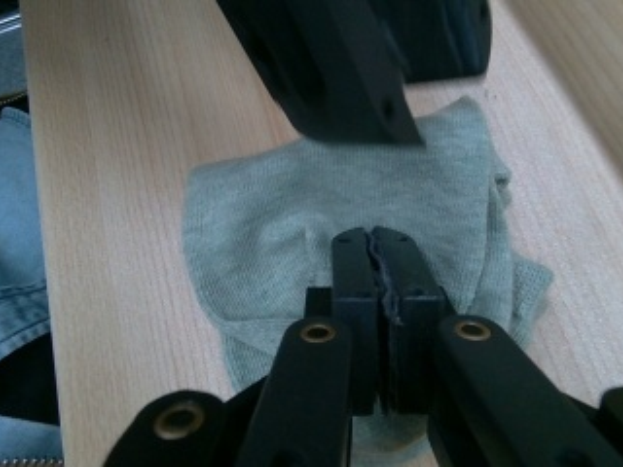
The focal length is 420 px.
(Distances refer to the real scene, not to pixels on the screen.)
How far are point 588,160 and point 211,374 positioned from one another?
0.405 feet

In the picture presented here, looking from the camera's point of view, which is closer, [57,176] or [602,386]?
[602,386]

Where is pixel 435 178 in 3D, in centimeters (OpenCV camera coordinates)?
(2.8, -1.3, 9.5)

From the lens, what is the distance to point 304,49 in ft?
0.22

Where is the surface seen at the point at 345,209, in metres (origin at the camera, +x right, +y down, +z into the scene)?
(0.008, -0.006, 0.102)

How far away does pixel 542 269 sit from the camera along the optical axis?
106mm

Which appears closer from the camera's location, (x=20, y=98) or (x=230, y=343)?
(x=230, y=343)

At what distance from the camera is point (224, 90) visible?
14.9 cm

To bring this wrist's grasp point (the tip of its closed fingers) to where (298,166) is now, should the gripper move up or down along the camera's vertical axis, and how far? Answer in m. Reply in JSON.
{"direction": "up", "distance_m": 0.026}

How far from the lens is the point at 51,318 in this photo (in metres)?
0.13

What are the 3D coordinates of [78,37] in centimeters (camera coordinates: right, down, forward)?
(-9.0, -7.6, 16.8)

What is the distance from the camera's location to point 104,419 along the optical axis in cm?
12.0

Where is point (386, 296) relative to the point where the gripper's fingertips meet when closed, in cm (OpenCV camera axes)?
(-0.1, 0.3, -3.6)

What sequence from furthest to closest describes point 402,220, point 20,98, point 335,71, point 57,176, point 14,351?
point 20,98, point 14,351, point 57,176, point 402,220, point 335,71

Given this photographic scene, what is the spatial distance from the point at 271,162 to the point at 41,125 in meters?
0.10

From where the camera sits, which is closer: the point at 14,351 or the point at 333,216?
the point at 333,216

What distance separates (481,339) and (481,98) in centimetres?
9.4

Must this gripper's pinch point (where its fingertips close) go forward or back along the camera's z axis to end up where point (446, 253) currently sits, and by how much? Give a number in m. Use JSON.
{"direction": "back", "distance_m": 0.019}

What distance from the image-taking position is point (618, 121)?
0.12 metres

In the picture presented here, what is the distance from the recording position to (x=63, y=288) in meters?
0.14

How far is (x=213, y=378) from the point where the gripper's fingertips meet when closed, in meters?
0.05

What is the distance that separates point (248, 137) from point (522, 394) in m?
0.11

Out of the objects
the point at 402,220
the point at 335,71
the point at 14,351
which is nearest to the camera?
the point at 335,71

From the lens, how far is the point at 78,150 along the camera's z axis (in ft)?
0.50

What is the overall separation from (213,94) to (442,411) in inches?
4.94

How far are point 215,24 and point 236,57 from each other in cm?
1.9

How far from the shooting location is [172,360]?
0.399ft
